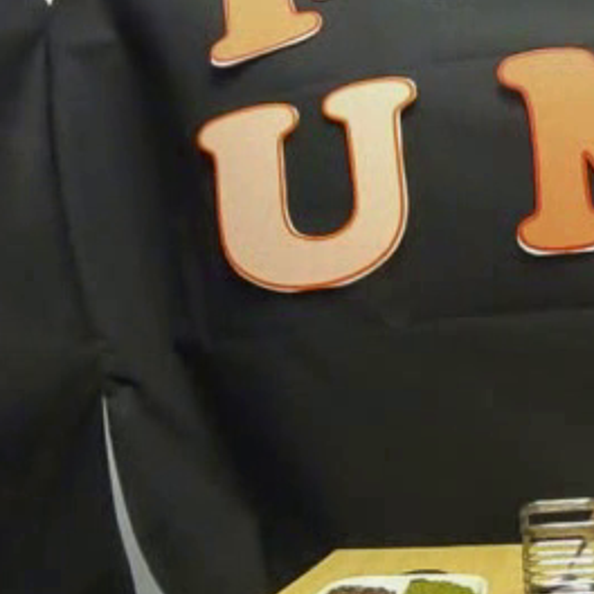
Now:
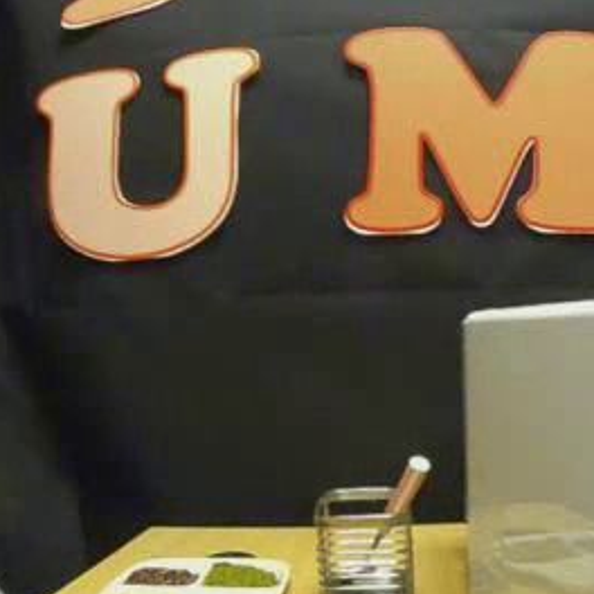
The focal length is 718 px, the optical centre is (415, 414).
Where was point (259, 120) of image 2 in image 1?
[423, 147]
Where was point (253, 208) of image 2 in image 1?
[425, 233]
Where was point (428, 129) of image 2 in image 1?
[589, 147]
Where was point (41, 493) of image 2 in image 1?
[223, 522]
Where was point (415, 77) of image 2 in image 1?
[569, 97]
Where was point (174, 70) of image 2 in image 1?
[331, 102]
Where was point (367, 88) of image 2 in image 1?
[525, 110]
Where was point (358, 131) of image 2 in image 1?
[522, 153]
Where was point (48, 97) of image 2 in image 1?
[208, 134]
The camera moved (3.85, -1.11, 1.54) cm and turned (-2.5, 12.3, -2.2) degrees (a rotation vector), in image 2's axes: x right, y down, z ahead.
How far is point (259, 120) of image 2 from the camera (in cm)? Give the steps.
Match in image 1: (423, 147)
Lens distortion: too large to triangulate
Estimated depth ≈ 82.2 cm
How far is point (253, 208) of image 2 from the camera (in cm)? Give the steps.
Match in image 1: (425, 233)
Lens distortion: too large to triangulate
Estimated depth ≈ 84.1 cm
